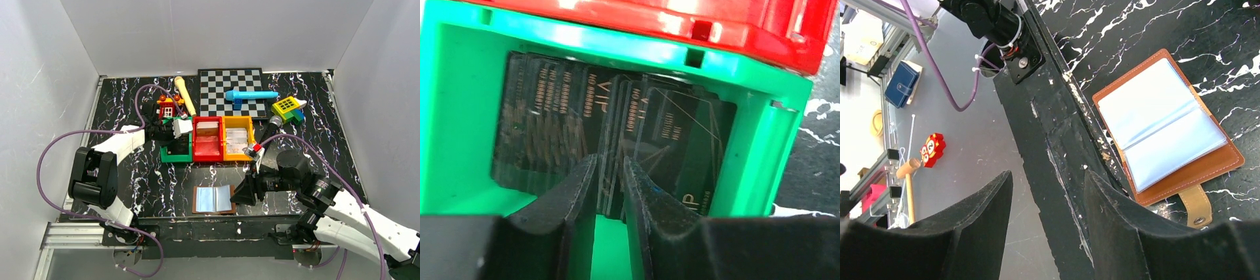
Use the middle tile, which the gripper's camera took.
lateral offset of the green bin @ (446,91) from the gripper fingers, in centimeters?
left by 8.1 centimeters
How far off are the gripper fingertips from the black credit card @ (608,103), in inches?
1.7 inches
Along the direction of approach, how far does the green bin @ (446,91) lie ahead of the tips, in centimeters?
2.8 centimeters
